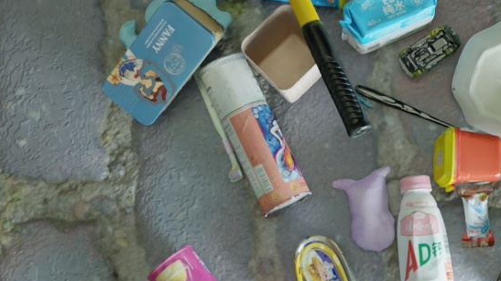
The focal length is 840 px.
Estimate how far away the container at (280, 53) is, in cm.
112.6
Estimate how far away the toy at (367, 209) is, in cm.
111.9
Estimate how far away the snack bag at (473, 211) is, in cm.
110.0
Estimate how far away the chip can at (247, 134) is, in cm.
112.6
